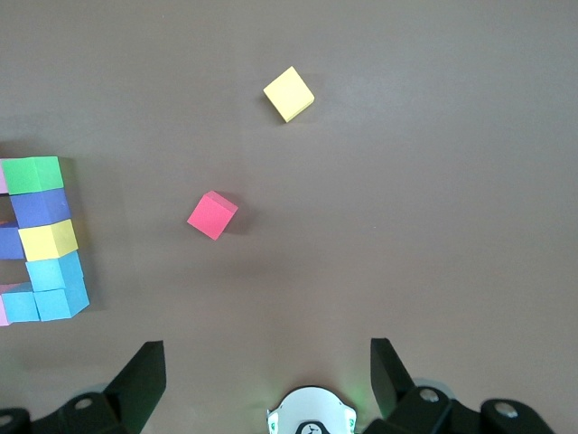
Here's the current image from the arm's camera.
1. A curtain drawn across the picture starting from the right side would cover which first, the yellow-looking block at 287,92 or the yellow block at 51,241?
the yellow-looking block
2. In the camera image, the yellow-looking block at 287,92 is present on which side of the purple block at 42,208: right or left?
right
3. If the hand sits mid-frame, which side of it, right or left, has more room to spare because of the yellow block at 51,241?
right
